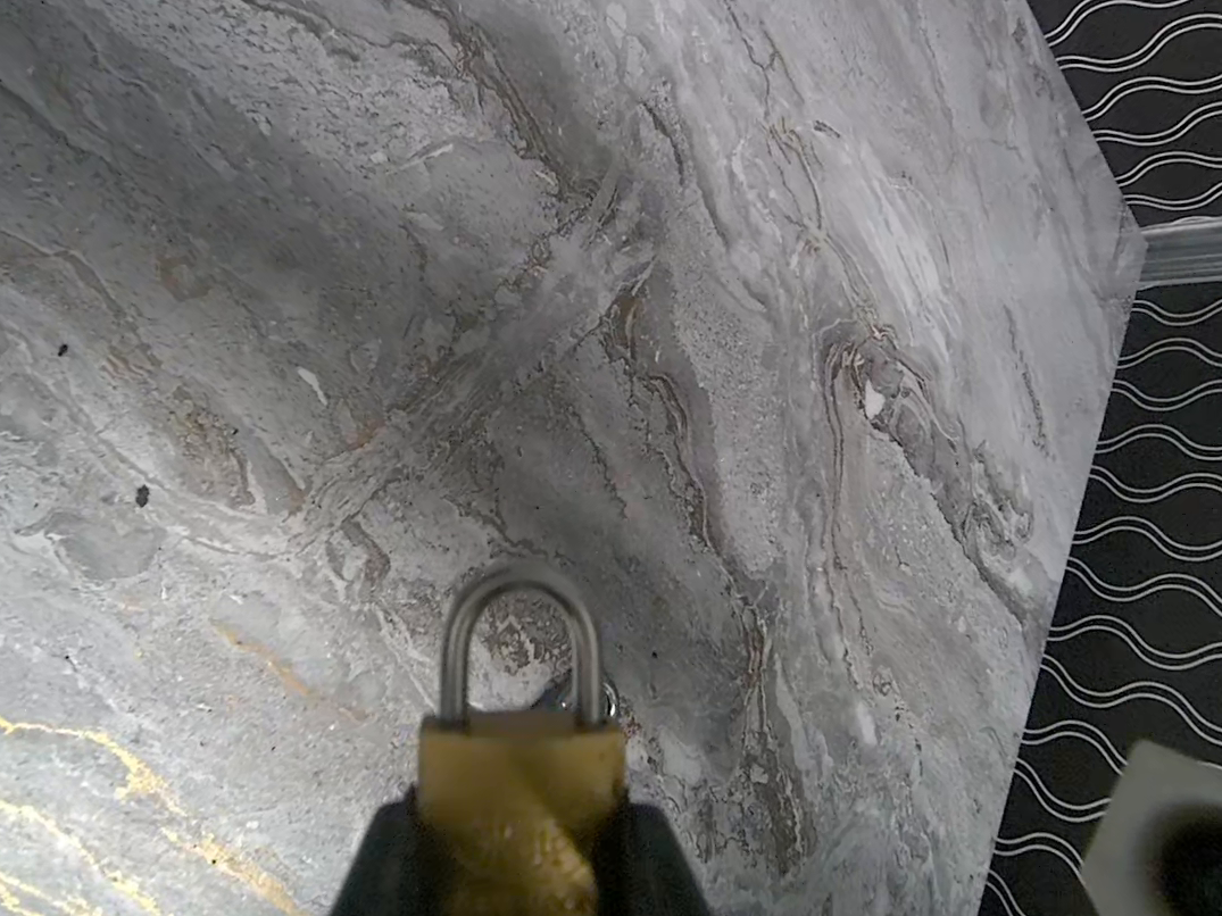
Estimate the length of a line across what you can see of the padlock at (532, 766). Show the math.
Actual size ≈ 2.4 cm
Edge pixels: (418, 766), (624, 766)
Apparent size = 624 - 418 = 206 px
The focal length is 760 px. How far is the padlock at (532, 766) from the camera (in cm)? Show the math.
Distance from the camera = focal length × actual size / apparent size = 760 × 2.4 / 206 = 8.9 cm
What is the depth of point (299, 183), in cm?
25.5
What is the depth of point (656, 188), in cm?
34.4
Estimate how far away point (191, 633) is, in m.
0.242
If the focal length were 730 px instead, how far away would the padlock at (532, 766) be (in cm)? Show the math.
Distance from the camera = focal length × actual size / apparent size = 730 × 2.4 / 206 = 8.5 cm
